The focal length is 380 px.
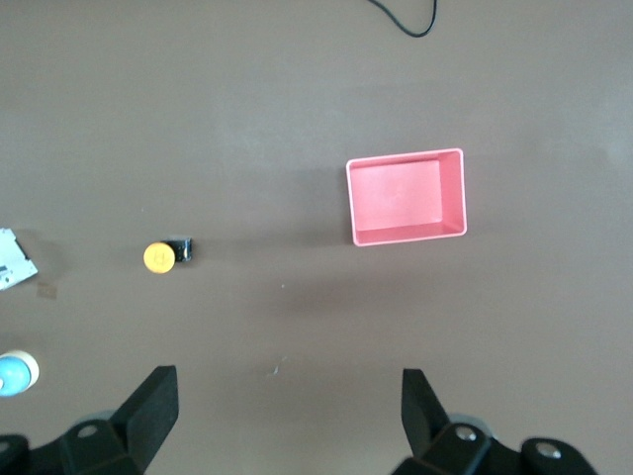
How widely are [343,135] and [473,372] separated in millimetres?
408

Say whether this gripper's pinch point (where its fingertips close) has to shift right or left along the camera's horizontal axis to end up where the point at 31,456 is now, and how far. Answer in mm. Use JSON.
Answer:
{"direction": "left", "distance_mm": 67}

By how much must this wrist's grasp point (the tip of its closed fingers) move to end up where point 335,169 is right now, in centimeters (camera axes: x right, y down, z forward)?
(3.4, -15.7, 37.6)

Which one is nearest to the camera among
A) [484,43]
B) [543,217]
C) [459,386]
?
[484,43]

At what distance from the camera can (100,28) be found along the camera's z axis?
512mm

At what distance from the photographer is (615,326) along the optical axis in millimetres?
575

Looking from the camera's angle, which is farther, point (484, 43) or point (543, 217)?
point (543, 217)

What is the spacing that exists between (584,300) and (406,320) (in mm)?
269

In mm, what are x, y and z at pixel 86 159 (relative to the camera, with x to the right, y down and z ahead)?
(-329, -112, 537)

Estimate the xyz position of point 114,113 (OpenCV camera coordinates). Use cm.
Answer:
(-28.5, -17.5, 52.8)

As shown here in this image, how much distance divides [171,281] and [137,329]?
0.09 metres

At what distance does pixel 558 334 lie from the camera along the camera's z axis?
0.58m

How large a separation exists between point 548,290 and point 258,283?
1.415 ft

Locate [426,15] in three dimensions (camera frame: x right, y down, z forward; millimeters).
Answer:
(144, -300, 509)

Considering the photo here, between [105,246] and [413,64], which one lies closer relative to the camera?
[413,64]

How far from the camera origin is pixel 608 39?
20.20 inches

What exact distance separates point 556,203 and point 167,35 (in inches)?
23.29

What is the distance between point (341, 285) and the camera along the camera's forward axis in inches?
22.26

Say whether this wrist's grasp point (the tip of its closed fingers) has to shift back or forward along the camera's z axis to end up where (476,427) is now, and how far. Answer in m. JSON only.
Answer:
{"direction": "back", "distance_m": 0.056}

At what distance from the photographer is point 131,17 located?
0.51 metres

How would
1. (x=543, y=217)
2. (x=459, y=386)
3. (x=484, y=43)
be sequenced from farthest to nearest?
(x=459, y=386) → (x=543, y=217) → (x=484, y=43)

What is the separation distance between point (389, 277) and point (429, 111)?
24.1 cm

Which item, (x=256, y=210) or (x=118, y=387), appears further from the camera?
(x=118, y=387)

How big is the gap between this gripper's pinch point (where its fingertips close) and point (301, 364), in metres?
0.44

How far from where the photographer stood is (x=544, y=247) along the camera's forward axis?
55.7cm

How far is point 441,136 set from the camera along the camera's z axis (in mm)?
533

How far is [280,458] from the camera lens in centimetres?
60.9
